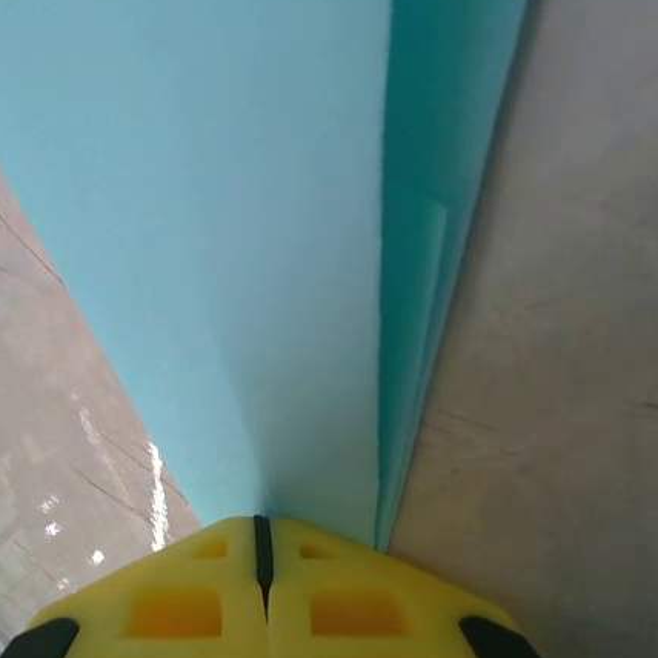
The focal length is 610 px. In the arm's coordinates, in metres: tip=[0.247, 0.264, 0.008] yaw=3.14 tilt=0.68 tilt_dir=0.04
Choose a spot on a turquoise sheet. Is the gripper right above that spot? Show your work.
Turquoise sheet: pixel (182, 114)
Spot straight below the gripper: (278, 543)
Error right in the image ~ -0.012 m
Error up in the image ~ 0.064 m
Image right, in the arm's axes = (cos(yaw), sin(yaw)) = (cos(3.14), sin(3.14)) = (-1.000, 0.002)
Image up, in the arm's axes = (-sin(yaw), cos(yaw)) = (-0.002, -1.000)
Move = error right * image right + error up * image up = -0.012 * (-1.000, 0.002) + 0.064 * (-0.002, -1.000) = (0.012, -0.064) m
Target = tip + move = (0.247, 0.264) + (0.012, -0.064) = (0.259, 0.200) m
Distance to move = sqrt(0.012**2 + (-0.064)**2) = 0.065 m
Lined up (within 0.02 m)? 0.065 >= 0.02, so no
